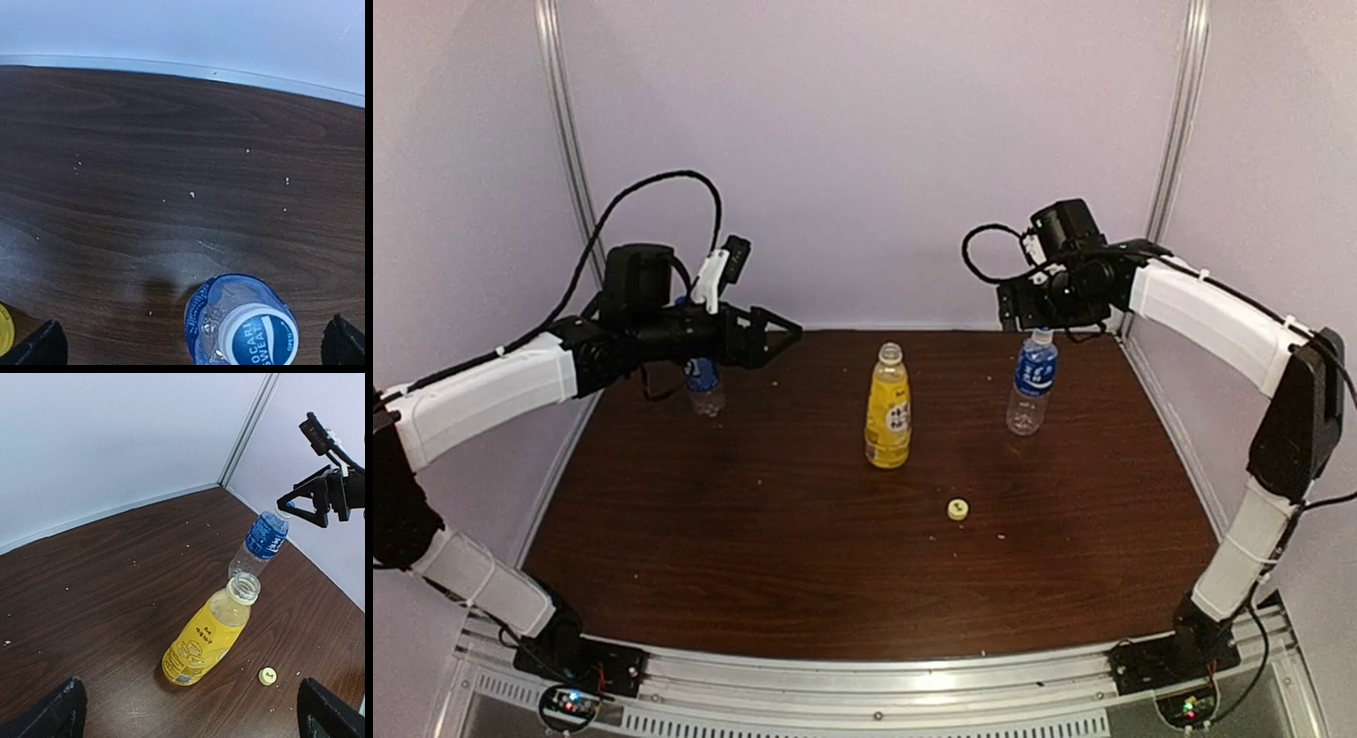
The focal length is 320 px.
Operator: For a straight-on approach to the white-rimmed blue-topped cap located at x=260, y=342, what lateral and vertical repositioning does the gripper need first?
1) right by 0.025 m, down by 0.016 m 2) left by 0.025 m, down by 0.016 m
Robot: 1
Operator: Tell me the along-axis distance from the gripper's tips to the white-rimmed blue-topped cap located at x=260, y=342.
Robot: 0.011 m
